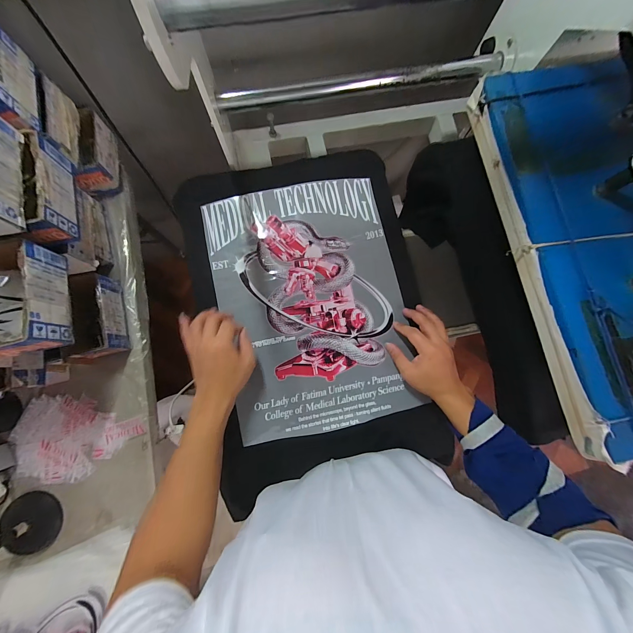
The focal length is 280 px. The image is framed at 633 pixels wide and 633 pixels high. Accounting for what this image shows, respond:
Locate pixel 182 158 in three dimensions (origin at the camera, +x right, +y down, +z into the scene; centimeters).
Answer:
(-37.4, -44.2, 77.3)

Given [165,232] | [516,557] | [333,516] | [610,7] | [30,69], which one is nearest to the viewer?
[516,557]

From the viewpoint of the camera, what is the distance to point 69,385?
590mm

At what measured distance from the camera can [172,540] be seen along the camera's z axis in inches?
12.58

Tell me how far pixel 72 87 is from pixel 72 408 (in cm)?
67.2

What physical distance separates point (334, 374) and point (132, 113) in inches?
29.06

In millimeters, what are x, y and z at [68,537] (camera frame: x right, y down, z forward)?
(-495, 440, 551)

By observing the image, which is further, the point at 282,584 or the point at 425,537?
the point at 425,537

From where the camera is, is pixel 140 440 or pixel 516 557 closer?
pixel 516 557

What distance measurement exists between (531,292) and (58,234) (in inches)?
30.24

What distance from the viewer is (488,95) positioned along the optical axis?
1.481 feet

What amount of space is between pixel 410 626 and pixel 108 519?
662mm

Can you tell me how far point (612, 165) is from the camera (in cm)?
41.7

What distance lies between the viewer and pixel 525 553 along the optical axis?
20.2cm

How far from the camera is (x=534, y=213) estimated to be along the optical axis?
1.377ft

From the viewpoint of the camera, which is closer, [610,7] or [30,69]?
[610,7]

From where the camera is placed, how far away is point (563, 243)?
1.339 ft

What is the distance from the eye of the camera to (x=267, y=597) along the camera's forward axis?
19.1cm

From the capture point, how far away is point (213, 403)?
15.28 inches

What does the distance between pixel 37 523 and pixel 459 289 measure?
3.218 feet

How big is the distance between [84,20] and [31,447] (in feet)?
2.710

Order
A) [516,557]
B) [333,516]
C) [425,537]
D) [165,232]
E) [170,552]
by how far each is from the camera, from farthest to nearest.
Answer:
[165,232], [170,552], [333,516], [425,537], [516,557]

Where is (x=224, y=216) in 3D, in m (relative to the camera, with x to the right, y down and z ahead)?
(-0.173, -0.188, 0.521)
